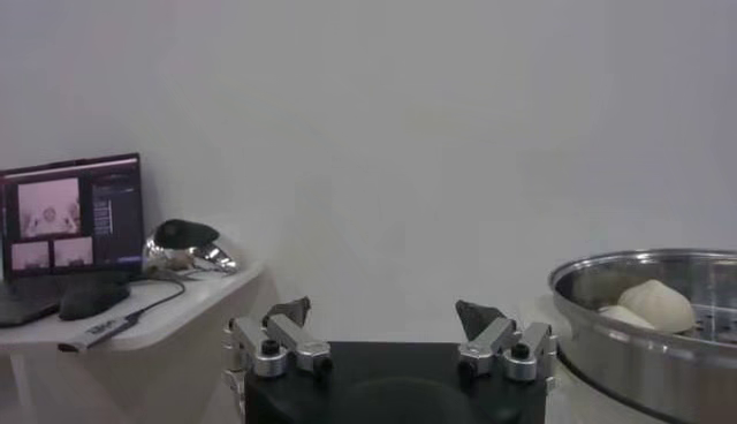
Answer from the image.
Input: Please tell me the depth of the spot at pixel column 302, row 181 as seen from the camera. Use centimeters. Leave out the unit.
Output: 76.7
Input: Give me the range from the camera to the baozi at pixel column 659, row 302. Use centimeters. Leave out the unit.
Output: 43.8
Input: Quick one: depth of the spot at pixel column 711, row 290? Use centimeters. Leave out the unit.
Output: 46.4
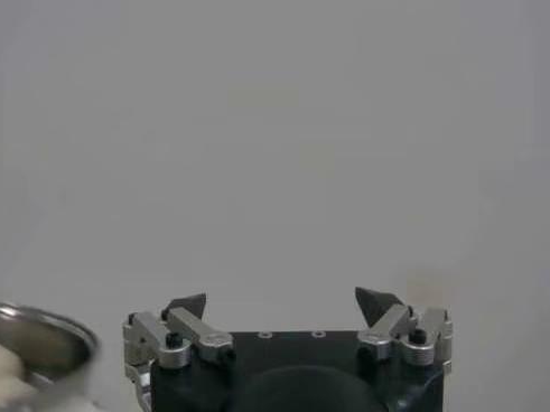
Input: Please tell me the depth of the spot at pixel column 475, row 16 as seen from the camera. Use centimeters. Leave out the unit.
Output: 64.5
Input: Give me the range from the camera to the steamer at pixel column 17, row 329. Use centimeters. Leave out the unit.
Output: 44.4
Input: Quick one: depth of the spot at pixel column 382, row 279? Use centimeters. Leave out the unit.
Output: 60.1
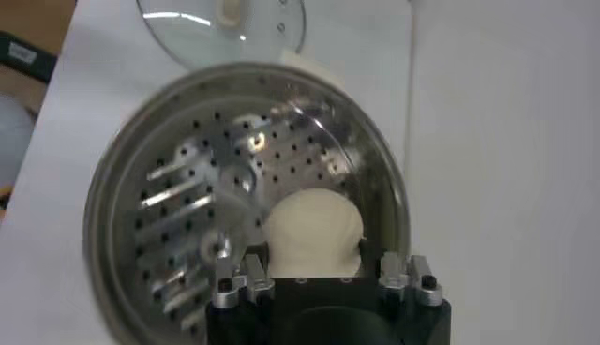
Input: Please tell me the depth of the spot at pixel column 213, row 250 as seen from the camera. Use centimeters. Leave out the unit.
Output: 32.0
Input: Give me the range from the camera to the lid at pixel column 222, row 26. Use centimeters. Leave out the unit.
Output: 51.8
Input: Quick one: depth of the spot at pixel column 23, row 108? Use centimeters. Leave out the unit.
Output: 83.1
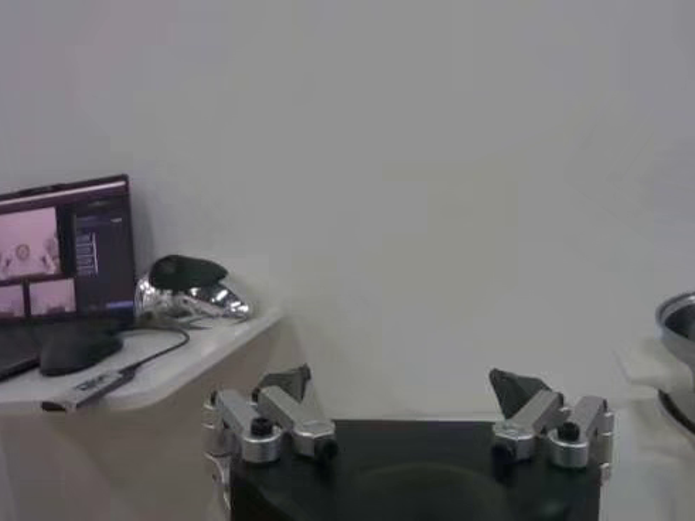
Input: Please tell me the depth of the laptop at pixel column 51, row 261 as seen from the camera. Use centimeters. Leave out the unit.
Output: 87.2
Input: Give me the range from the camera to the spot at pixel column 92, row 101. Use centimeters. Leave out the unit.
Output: 86.4
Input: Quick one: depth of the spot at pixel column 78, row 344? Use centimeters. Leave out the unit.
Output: 59.4
